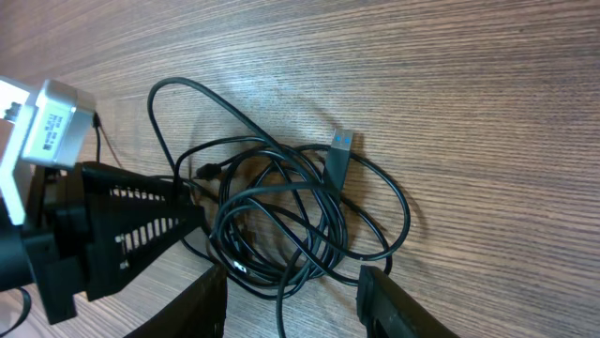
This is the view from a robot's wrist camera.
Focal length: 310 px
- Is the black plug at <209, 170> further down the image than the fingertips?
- no
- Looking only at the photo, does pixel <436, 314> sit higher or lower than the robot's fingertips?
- lower
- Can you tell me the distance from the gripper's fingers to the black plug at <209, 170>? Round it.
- ~18 centimeters
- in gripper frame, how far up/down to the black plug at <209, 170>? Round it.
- 4 centimeters down
